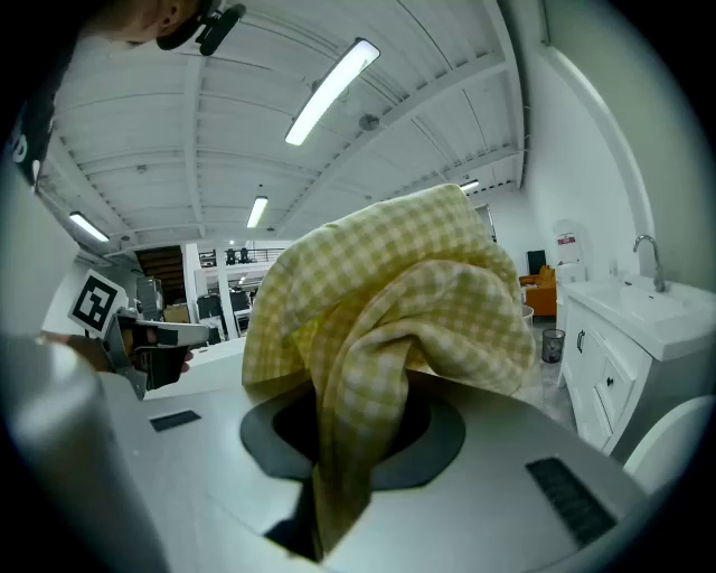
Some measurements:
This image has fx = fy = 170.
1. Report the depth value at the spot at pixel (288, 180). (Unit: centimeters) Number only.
249.2
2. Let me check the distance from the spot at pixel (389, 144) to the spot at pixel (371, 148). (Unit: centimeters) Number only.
26.9
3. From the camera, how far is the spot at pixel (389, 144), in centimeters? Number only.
204.6
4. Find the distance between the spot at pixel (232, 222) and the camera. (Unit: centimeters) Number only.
330.4
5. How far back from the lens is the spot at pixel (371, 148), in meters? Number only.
2.087
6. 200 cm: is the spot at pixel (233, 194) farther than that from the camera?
Yes.
